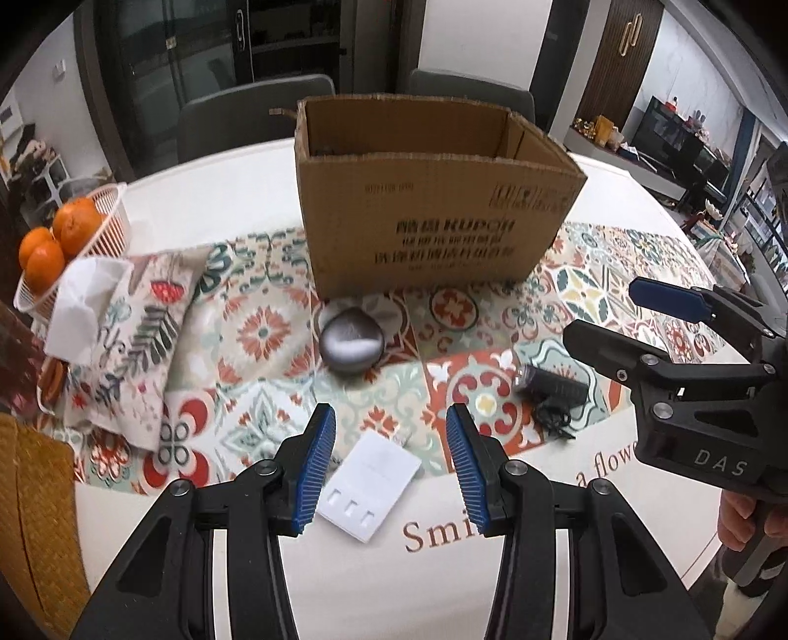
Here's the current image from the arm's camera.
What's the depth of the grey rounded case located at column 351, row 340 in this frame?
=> The depth is 23.6 centimetres.
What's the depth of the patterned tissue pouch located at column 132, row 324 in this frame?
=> The depth is 19.1 centimetres.
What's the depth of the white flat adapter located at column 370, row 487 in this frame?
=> The depth is 19.1 centimetres.
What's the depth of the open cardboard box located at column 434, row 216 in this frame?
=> The depth is 21.1 centimetres.
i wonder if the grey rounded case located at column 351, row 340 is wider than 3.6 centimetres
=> Yep.
